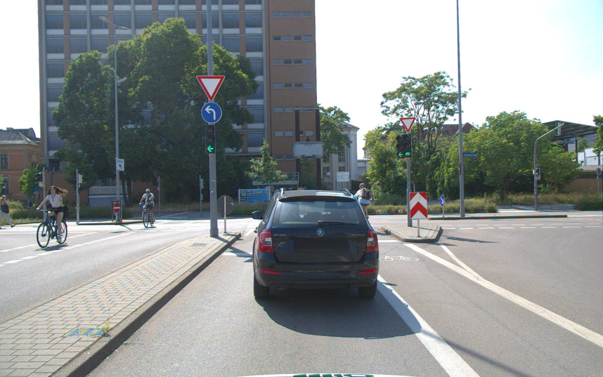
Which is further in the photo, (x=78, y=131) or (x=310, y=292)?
(x=78, y=131)

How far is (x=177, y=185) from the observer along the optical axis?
5273 cm

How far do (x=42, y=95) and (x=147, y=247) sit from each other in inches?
3001

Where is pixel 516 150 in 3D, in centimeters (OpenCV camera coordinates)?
(1793, -286, 4330)

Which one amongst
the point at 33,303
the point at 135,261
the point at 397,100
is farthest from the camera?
the point at 397,100

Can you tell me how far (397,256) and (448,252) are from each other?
146cm

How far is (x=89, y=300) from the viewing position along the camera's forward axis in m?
6.41

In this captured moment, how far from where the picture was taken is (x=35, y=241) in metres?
17.4

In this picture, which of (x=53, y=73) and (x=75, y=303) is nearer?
(x=75, y=303)

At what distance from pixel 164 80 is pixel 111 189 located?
22248mm

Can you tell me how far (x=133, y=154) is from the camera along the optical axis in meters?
49.4

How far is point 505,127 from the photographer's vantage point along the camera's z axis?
149 ft

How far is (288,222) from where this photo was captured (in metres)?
6.36

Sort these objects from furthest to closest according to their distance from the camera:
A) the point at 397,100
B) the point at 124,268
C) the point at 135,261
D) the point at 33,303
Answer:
the point at 397,100, the point at 135,261, the point at 124,268, the point at 33,303

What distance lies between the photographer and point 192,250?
11.5 m

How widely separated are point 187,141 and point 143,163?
5149mm

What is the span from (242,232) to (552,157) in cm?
4082

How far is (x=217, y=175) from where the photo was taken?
54.5 m

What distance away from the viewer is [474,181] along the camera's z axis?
5587cm

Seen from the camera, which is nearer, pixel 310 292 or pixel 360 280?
pixel 360 280

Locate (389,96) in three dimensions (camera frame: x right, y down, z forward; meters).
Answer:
(11.49, -11.73, 70.19)

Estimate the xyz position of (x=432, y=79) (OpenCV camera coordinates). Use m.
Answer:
(16.46, -13.15, 66.27)

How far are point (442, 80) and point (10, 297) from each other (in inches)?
2561
